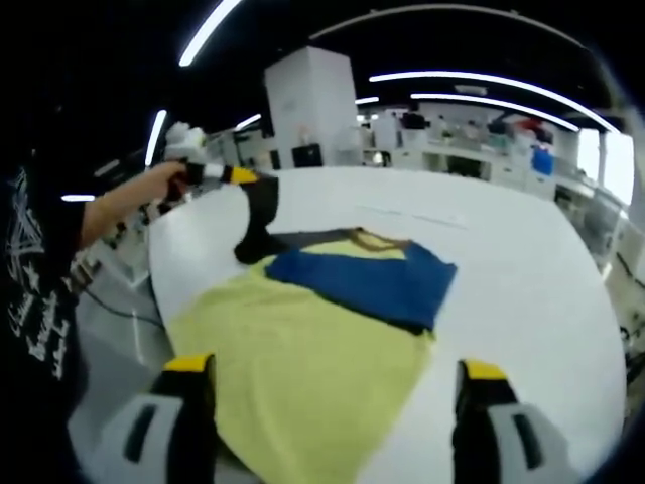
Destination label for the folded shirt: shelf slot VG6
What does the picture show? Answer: A yellow and blue shirt lies on a white table in a large workspace, with gripper jaws at the bottom and a person at the left holding another gripper-like tool.
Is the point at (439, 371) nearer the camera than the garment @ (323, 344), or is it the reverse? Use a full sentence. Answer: Of the garment @ (323, 344) and the point at (439, 371), the one nearer the lens is the point at (439, 371).
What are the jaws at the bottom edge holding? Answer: Nothing visible between them.
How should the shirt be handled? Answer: Pinch an edge and lift gently.
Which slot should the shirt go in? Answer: Slot VG6
